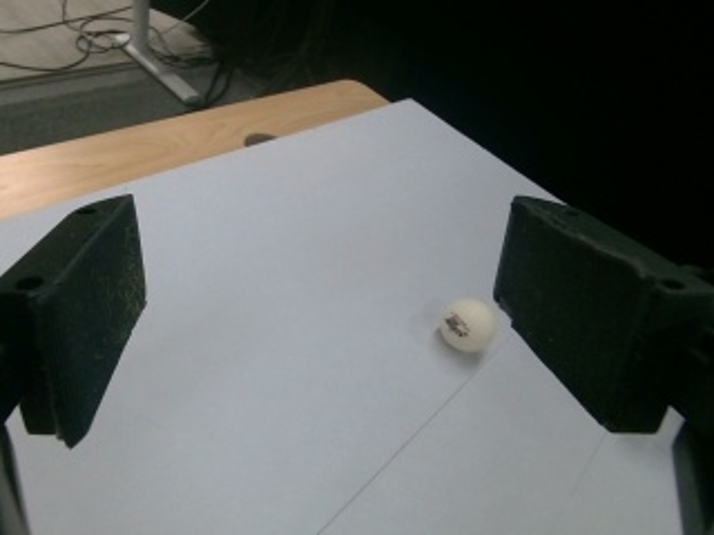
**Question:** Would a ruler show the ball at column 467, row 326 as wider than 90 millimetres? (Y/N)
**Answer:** N

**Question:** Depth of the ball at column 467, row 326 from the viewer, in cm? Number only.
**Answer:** 34.8

